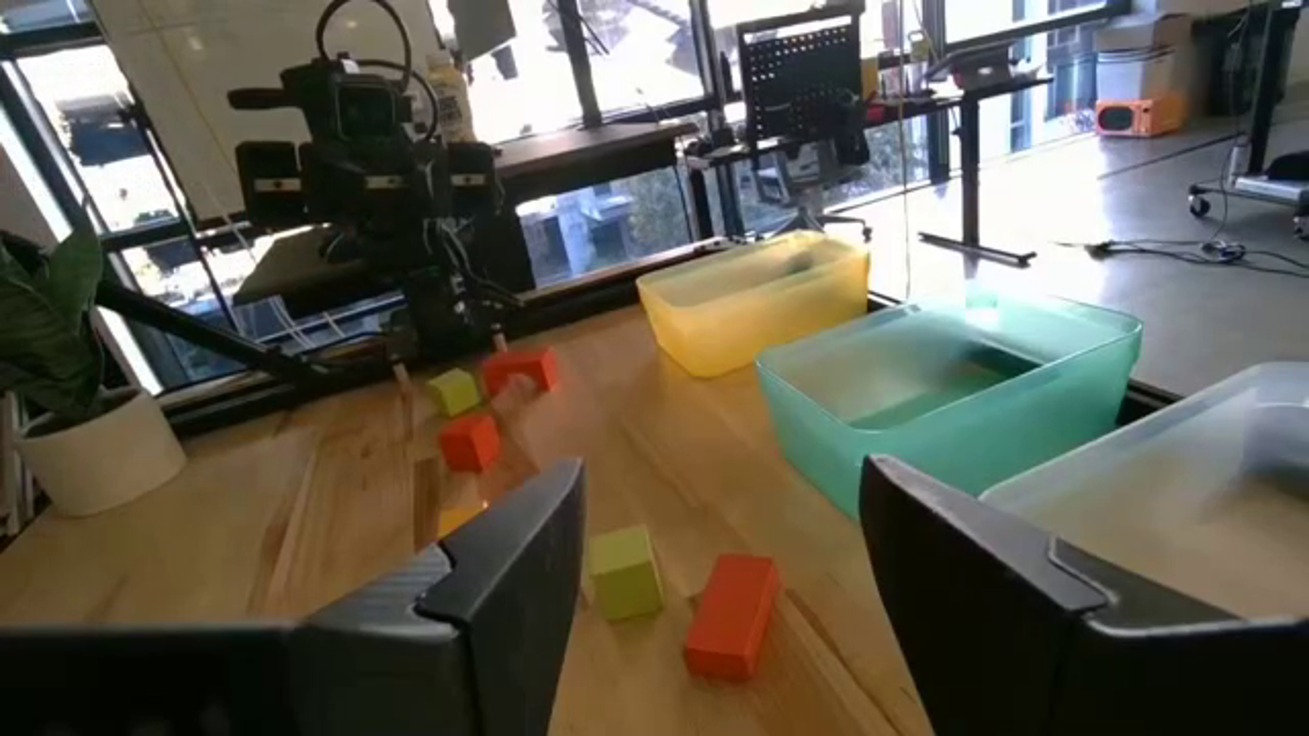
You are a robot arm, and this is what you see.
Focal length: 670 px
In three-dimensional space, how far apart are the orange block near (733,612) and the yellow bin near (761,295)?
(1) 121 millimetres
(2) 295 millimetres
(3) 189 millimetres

2

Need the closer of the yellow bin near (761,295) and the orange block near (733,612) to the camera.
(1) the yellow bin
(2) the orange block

2

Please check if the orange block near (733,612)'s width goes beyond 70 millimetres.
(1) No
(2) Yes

1

